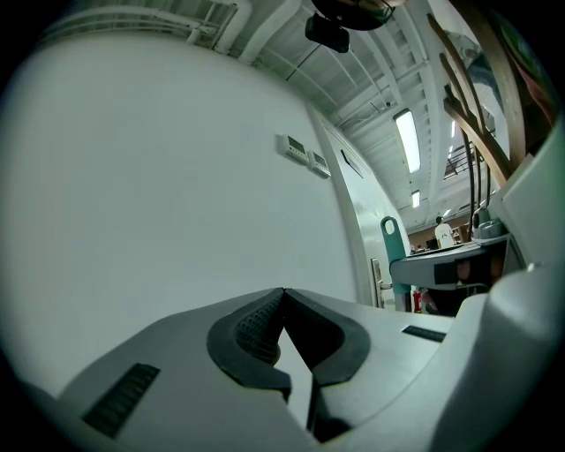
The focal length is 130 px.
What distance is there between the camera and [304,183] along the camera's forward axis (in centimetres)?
34.7

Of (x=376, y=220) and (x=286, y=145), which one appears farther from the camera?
(x=376, y=220)

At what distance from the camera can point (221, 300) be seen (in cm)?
14.3

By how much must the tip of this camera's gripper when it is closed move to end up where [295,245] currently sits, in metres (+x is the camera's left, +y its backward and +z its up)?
(-0.016, -0.141, 0.014)

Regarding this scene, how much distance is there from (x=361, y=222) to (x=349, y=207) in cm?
17.1

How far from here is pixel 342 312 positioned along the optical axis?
0.216 feet

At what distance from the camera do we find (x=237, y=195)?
20.7cm

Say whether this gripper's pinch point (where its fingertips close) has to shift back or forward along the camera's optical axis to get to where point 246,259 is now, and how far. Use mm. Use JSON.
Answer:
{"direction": "forward", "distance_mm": 73}

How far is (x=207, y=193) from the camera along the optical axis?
175 millimetres

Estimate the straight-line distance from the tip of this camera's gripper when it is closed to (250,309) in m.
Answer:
0.047

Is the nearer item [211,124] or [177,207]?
[177,207]

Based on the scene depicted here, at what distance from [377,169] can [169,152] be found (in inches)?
114.19

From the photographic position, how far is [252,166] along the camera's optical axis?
0.249 meters

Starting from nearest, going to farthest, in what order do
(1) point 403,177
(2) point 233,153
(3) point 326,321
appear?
(3) point 326,321 → (2) point 233,153 → (1) point 403,177

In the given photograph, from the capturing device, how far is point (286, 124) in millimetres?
416

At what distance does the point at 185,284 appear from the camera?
0.126m

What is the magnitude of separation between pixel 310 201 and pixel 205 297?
0.296m

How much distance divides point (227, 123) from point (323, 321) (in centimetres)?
36.7

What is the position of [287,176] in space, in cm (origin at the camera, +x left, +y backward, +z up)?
(-1.1, -30.9, 11.9)

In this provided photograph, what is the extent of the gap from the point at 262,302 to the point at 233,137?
300 millimetres

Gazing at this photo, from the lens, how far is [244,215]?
205mm

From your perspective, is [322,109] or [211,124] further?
[322,109]

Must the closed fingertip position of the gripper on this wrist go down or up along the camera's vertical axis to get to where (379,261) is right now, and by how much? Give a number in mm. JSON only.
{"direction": "down", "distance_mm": 135}

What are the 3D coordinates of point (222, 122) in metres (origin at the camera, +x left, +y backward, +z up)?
(0.131, -0.236, 0.228)

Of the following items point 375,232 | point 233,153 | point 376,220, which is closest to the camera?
point 233,153

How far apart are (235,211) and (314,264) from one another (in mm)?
188

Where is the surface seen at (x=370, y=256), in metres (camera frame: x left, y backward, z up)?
(-0.389, -0.522, -0.138)
